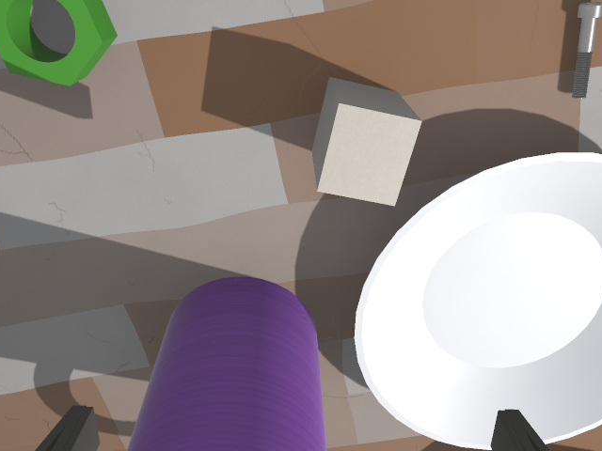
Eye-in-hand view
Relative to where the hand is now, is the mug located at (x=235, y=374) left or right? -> left
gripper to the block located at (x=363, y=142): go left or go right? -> right
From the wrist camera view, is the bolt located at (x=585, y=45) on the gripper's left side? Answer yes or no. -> no
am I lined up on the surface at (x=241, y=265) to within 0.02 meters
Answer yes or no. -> no
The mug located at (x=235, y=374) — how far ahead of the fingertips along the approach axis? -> 51 millimeters
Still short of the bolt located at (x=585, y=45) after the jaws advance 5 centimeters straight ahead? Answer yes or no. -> yes
